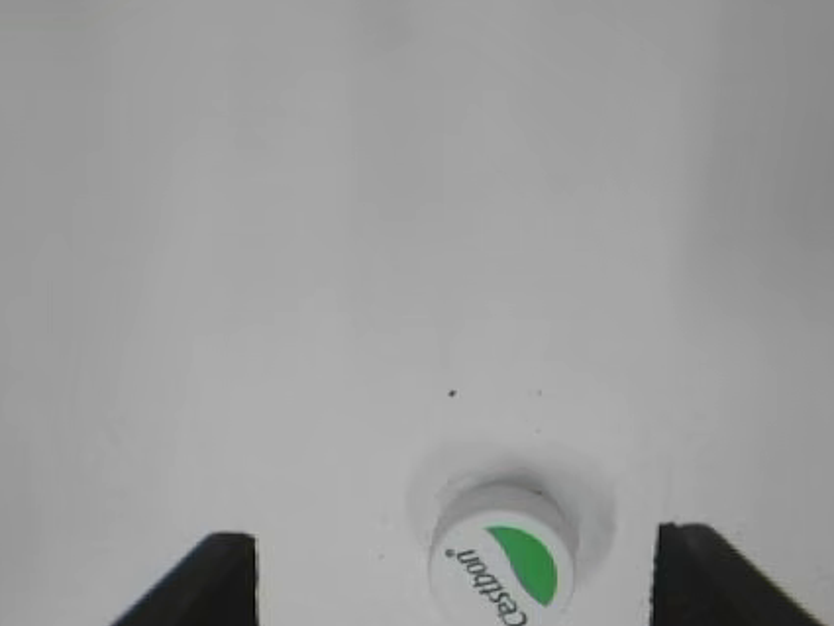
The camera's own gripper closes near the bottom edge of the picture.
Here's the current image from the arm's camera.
The axial distance from the jaws to the cap is 6.9 cm.
The lateral offset of the cap from the gripper fingertips is 1.0 cm right.
